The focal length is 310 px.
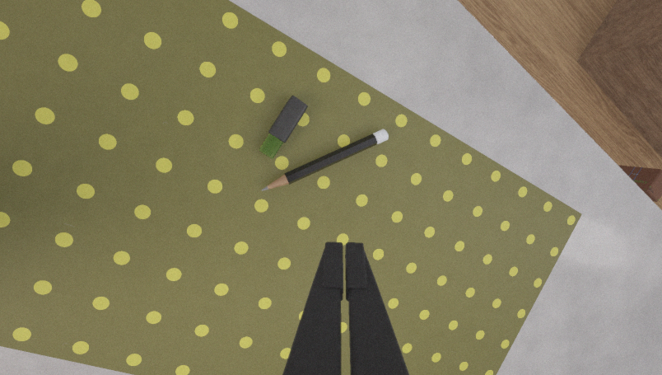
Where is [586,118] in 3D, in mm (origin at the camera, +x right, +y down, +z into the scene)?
(1137, -309, 1390)

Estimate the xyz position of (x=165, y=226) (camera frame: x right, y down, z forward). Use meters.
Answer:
(-0.122, 0.028, 0.233)

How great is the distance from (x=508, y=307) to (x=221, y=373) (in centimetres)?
28.7

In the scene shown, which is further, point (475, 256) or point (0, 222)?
point (475, 256)

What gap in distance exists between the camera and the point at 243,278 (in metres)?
0.25

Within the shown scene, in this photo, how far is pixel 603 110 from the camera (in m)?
1.41

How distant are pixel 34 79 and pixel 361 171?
227 mm

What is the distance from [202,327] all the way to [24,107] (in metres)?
0.19

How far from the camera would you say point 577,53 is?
1316 millimetres

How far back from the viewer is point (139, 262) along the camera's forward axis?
0.23 meters

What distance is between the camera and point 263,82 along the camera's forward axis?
231mm

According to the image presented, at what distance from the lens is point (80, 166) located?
0.21m

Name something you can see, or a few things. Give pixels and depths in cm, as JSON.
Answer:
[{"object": "pencil", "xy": [329, 159], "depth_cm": 24.5}, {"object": "plug", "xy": [283, 126], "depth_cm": 22.9}]

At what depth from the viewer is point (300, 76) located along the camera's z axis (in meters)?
0.24

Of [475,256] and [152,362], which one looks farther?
[475,256]

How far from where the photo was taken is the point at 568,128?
1.010 ft

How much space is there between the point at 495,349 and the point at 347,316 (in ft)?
0.58

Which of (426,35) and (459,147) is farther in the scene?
(459,147)
